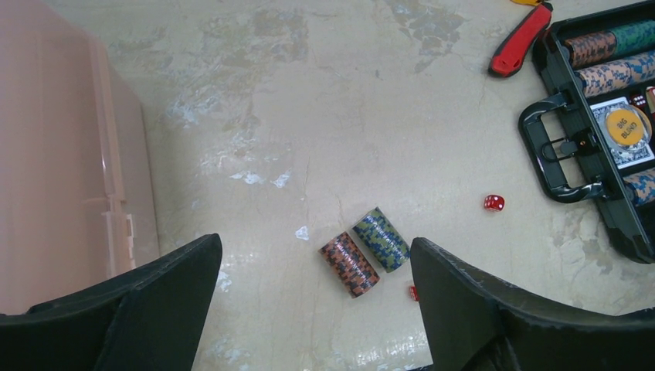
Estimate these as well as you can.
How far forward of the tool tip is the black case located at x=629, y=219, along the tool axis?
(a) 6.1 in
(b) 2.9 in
(a)
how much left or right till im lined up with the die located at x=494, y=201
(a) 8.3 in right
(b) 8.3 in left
(a)
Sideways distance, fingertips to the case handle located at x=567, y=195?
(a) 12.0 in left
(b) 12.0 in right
(b)
